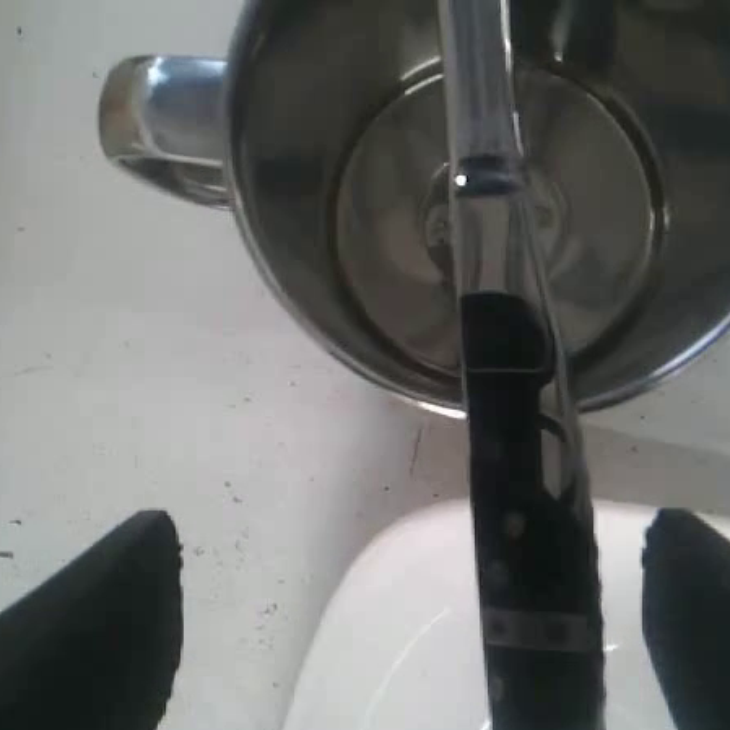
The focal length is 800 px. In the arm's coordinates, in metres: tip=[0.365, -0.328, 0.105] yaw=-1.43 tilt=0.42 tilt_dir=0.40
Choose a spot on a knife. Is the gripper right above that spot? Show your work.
Knife: at (522, 490)
Spot straight below the gripper: (434, 522)
Offset right in the picture ≈ 0.016 m
Offset up in the picture ≈ 0.014 m
Picture right, in the arm's axes = (cos(yaw), sin(yaw)) = (cos(-1.43), sin(-1.43)) = (0.140, -0.990)
Picture up, in the arm's axes = (-sin(yaw), cos(yaw)) = (0.990, 0.140)
Move = offset right · picture right + offset up · picture up = 0.016 · (0.140, -0.990) + 0.014 · (0.990, 0.140) = (0.016, -0.014) m
New position = tip + move = (0.365, -0.328) + (0.016, -0.014) = (0.381, -0.342) m
Length of the move = √(0.016² + (-0.014)²) = 0.021 m
Lined up (within 0.02 m)? 0.021 ≥ 0.02, so no
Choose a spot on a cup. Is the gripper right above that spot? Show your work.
Cup: at (373, 212)
Spot straight below the gripper: (434, 522)
Offset right in the picture ≈ -0.016 m
Offset up in the picture ≈ 0.069 m
Picture right, in the arm's axes = (cos(yaw), sin(yaw)) = (cos(-1.43), sin(-1.43)) = (0.140, -0.990)
Picture up, in the arm's axes = (-sin(yaw), cos(yaw)) = (0.990, 0.140)
Move = offset right · picture right + offset up · picture up = -0.016 · (0.140, -0.990) + 0.069 · (0.990, 0.140) = (0.066, 0.026) m
New position = tip + move = (0.365, -0.328) + (0.066, 0.026) = (0.431, -0.302) m
Length of the move = √(0.066² + 0.026²) = 0.071 m
Lined up (within 0.02 m)? 0.071 ≥ 0.02, so no
